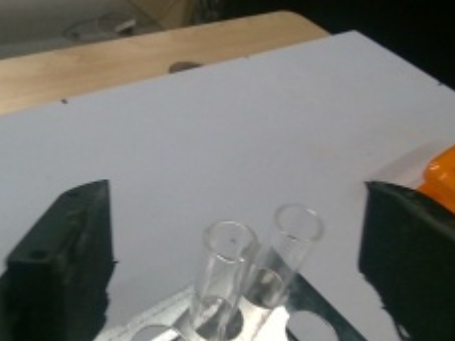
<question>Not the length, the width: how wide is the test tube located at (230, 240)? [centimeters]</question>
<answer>1.3 cm</answer>
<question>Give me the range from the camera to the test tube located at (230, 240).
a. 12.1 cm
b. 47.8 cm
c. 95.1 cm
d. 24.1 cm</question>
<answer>a.</answer>
